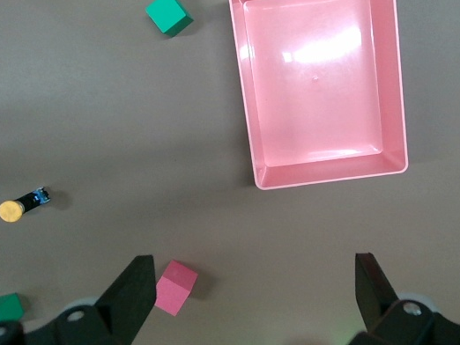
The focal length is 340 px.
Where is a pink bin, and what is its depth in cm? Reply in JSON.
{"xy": [315, 28], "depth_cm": 59.5}
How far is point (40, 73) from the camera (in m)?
0.617
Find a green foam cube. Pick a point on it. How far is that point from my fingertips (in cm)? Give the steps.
Where the fingertips would meet: pixel (255, 259), depth ≈ 16.4 cm
Green foam cube: pixel (166, 12), depth ≈ 54.8 cm
Forward = object depth − fingertip depth = 54.8 − 16.4 = 38.4 cm
Right of the fingertips ≈ -16.8 cm
Down from the fingertips ≈ -25.8 cm
Distance = √(forward² + right² + down²) = √(38.4² + (-16.8)² + (-25.8)²) = 49.2 cm
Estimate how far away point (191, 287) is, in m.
0.635
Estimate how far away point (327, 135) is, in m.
0.626
